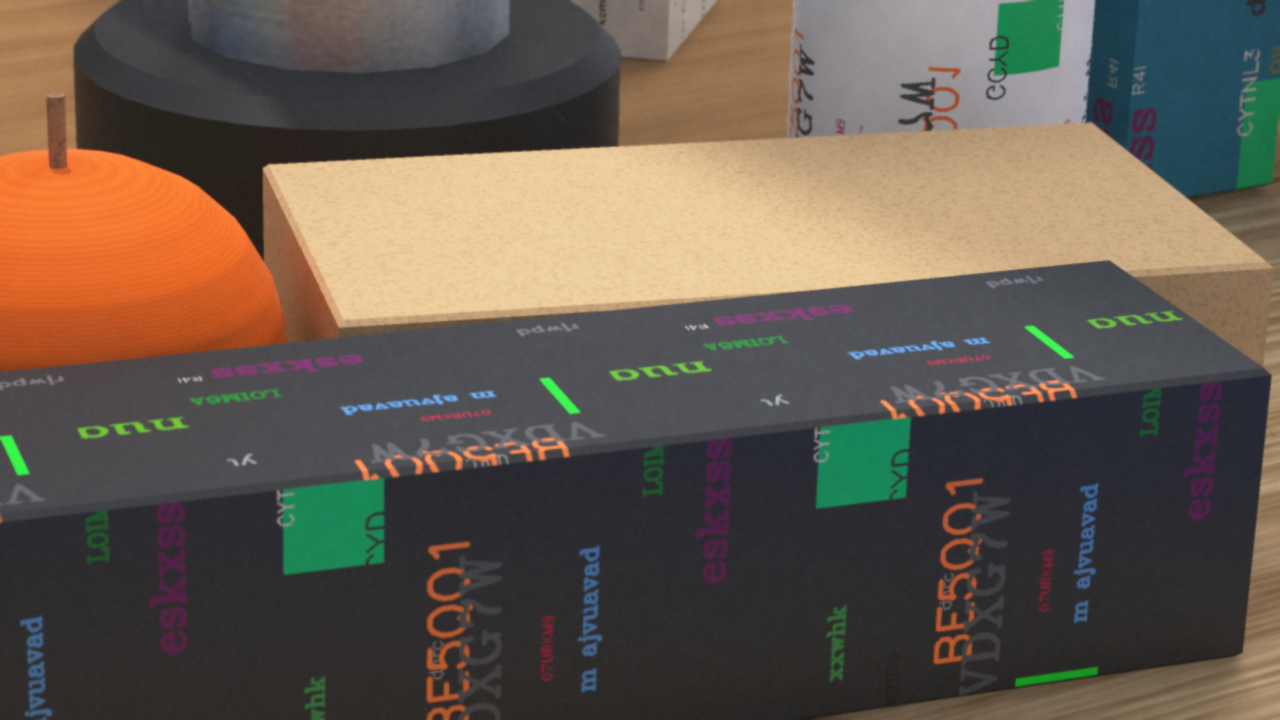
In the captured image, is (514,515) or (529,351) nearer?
(514,515)

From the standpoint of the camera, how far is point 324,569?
15.77 inches

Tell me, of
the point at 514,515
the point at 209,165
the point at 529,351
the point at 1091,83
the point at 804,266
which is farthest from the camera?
the point at 1091,83

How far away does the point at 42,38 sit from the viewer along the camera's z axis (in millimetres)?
716

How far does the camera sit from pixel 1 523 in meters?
0.38

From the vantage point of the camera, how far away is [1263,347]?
491 millimetres

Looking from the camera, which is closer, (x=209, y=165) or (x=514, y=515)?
(x=514, y=515)

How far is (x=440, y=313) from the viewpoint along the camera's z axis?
45.7cm

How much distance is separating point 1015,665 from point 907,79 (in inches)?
6.08

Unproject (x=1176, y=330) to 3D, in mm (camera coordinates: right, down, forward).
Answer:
(73, -4, 451)

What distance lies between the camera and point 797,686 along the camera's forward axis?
43.0cm

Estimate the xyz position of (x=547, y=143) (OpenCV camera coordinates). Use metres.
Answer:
(-0.016, -0.038, 0.577)

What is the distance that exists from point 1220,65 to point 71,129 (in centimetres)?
22.4

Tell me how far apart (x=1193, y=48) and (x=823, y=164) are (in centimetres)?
12.7

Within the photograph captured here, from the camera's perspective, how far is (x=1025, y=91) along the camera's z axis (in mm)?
571

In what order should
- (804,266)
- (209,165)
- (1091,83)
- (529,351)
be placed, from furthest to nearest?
(1091,83)
(209,165)
(804,266)
(529,351)

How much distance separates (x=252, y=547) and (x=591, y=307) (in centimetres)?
8.2

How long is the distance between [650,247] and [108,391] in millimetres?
97

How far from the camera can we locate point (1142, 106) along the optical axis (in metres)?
0.62

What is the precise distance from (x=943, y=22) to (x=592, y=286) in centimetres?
12.0

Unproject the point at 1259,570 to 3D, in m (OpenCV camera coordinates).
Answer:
(0.090, 0.030, 0.481)

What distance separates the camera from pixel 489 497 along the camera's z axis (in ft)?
1.33

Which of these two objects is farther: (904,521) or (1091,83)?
(1091,83)
